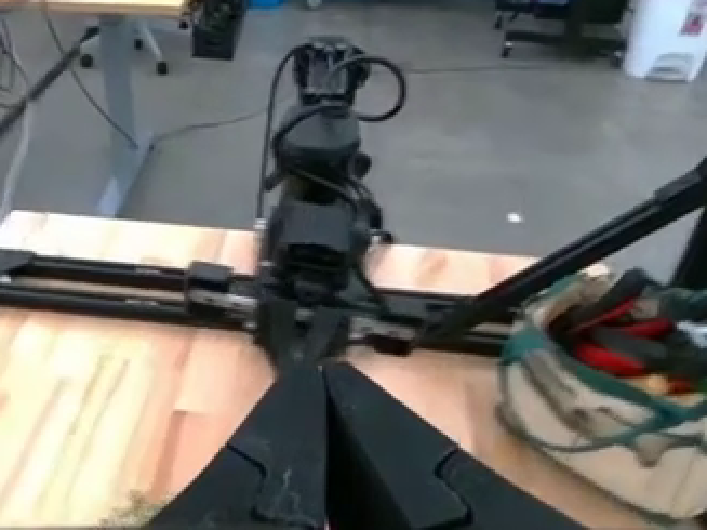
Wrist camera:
Comparing the garden tools seen at (x=625, y=332) with the point at (x=208, y=362), the nearer to the camera is the garden tools seen at (x=625, y=332).
Comparing the point at (x=476, y=213) with the point at (x=580, y=269), the nearer to the camera is the point at (x=580, y=269).
Comparing the point at (x=563, y=295) with the point at (x=39, y=109), the nearer to the camera is the point at (x=563, y=295).
